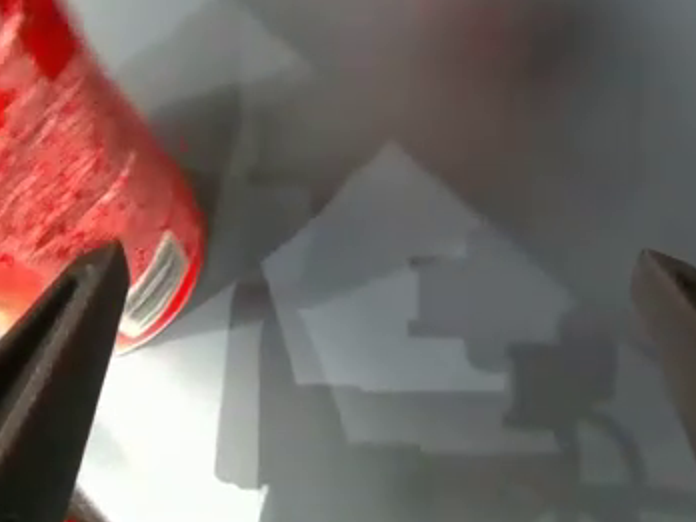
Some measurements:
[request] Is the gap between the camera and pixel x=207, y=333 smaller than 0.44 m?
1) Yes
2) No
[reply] 1
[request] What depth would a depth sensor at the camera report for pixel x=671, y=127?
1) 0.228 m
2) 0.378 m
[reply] 1
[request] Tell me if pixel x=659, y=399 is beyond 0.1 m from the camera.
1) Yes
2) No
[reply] 1
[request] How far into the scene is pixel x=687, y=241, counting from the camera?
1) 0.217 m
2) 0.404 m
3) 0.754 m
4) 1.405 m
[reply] 1
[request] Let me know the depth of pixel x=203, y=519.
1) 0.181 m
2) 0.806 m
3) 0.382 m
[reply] 1
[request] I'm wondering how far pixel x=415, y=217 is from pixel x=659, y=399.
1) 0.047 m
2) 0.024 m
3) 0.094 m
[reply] 3
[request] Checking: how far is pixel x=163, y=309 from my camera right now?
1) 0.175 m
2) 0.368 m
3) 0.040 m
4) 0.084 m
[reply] 1
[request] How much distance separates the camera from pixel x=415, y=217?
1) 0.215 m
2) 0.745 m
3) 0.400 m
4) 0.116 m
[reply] 1
